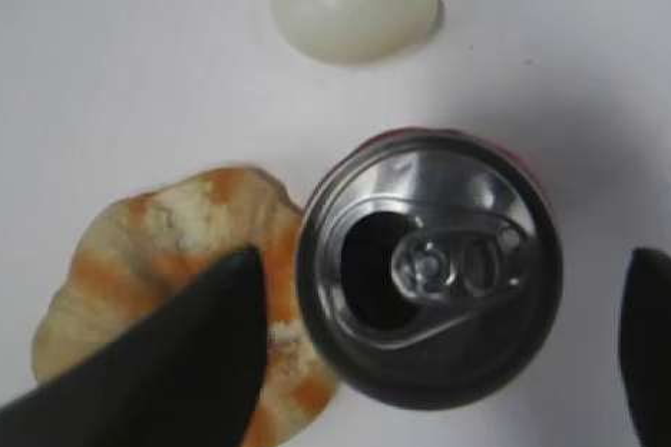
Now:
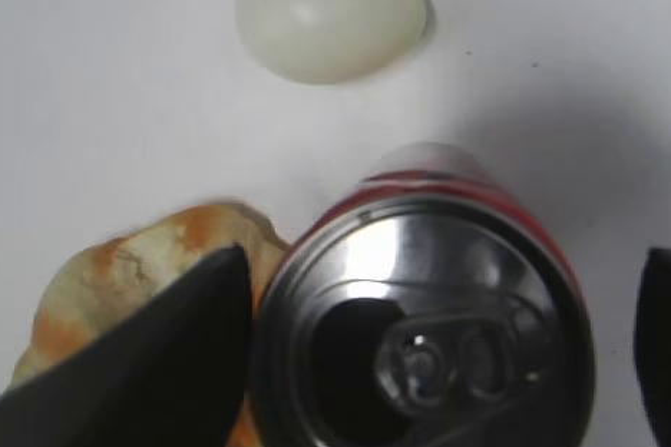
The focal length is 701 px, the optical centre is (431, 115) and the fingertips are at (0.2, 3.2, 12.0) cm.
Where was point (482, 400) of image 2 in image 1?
[474, 295]
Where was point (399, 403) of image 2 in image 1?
[409, 294]
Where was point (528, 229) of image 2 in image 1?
[518, 167]
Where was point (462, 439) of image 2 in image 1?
[458, 327]
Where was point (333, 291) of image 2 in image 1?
[362, 205]
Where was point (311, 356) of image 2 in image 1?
[341, 258]
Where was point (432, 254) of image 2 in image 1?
[442, 181]
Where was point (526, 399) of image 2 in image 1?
[508, 298]
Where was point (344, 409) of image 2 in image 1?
[366, 300]
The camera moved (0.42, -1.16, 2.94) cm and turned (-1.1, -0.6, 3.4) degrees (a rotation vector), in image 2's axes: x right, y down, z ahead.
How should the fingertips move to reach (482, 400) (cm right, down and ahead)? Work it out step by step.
Same point in image 1: (474, 295)
Lens distortion: small
Without the rotation = (474, 295) rotated by (1.1, 0.6, -3.4) degrees = (491, 278)
Shift in y = 278 − 400 = -122 px
Pixels from centre = 278 − 115 = 163 px
Depth = (focal length × move down − pixels from centre × move ahead) ÷ shift = (701 × (-1.16) − 163 × 2.94) ÷ (-122) = (-813.16 − 479.22) ÷ (-122) = -1292.38 ÷ (-122) = 10.6 cm
Right of the camera = (x − centre x) × depth ÷ focal length = (482 − 431) × 10.6 ÷ 701 = 0.8 cm
Down from the camera = (y − centre y) × depth ÷ focal length = (400 − 115) × 10.6 ÷ 701 = 4.3 cm
Offset = (right, down, depth) − fingertips = (0.8, 4.3, 10.6) − (0.2, 3.2, 12.0) = (0.6, 1.1, -1.4) cm
Between the fingers? yes
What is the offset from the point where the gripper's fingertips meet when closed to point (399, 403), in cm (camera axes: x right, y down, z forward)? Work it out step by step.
Same point in image 1: (409, 294)
Lens distortion: small
Without the rotation = (409, 294) rotated by (1.1, 0.6, -3.4) degrees = (427, 280)
Shift in y = 280 − 403 = -123 px
Pixels from centre = 280 − 115 = 165 px
Depth = (focal length × move down − pixels from centre × move ahead) ÷ shift = (701 × (-1.16) − 165 × 2.94) ÷ (-123) = (-813.16 − 485.1) ÷ (-123) = -1298.26 ÷ (-123) = 10.6 cm
Right of the camera = (x − centre x) × depth ÷ focal length = (399 − 431) × 10.6 ÷ 701 = -0.5 cm
Down from the camera = (y − centre y) × depth ÷ focal length = (403 − 115) × 10.6 ÷ 701 = 4.4 cm
Offset = (right, down, depth) − fingertips = (-0.5, 4.4, 10.6) − (0.2, 3.2, 12.0) = (-0.7, 1.2, -1.4) cm
Between the fingers? yes
